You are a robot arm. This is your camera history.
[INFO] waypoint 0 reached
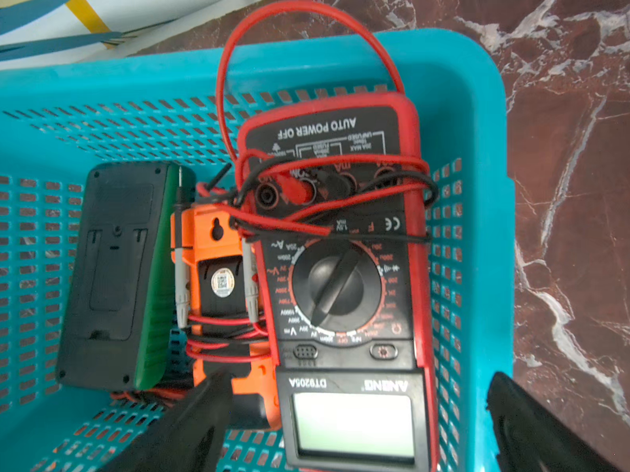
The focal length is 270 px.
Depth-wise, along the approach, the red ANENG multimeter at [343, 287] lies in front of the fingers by four centimetres.
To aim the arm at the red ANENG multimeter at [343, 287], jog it one centimetre left and one centimetre up.
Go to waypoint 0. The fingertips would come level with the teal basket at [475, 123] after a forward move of six centimetres.
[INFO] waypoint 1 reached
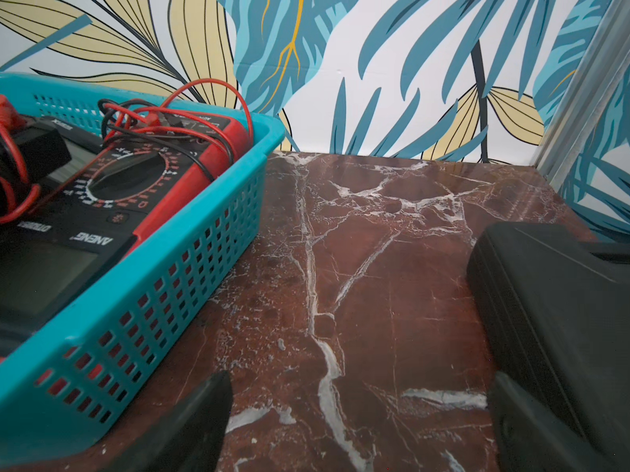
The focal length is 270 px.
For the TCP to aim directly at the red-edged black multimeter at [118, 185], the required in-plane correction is fifteen centimetres left and four centimetres up.
